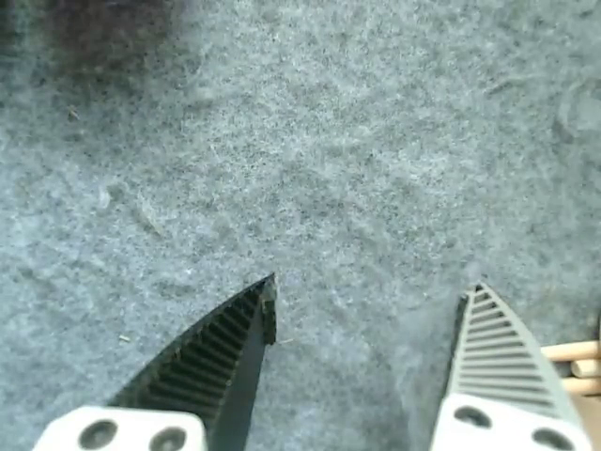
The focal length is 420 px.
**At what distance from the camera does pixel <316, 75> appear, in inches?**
approx. 5.7in

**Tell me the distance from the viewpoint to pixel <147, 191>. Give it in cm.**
approx. 13.5cm

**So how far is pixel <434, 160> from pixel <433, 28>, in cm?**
approx. 4.7cm

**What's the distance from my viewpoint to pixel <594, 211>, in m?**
approx. 0.147m

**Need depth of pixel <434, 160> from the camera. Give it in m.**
approx. 0.144m

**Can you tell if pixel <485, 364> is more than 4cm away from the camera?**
yep

